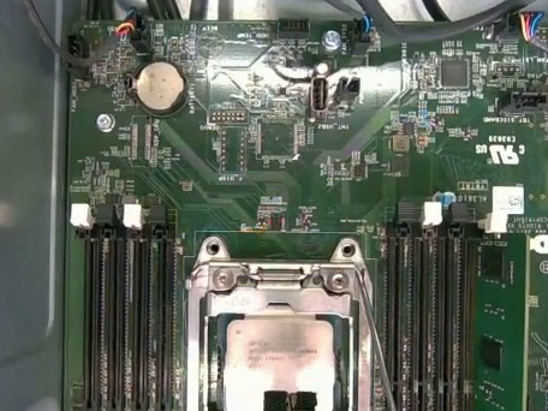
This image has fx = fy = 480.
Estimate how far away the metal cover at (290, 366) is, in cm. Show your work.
Physical size: about 4.3 cm
Endpoints: (225, 366), (334, 366)
Size in the image = 334 - 225 = 109 px
Distance from the camera = focal length * physical size / size in the image = 480 * 4.3 / 109 = 18.9 cm
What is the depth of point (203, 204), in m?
0.199
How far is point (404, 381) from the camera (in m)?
0.194
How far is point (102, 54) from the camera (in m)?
0.185
